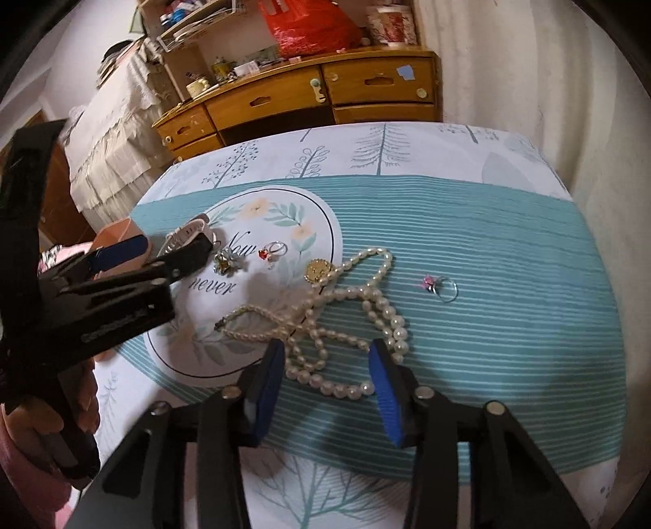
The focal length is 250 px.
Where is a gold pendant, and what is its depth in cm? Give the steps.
Pixel: (318, 271)
Endpoints: (305, 278), (328, 261)
Size in the image = sqrt((328 - 305)^2 + (278 - 261)^2) = 29 px
Real size ≈ 1.9 cm
Depth = focal length * real size / size in the image = 250 * 1.9 / 29 = 16.4 cm
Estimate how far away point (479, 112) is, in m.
0.321
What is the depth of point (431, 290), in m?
0.144
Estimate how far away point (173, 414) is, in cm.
6.4
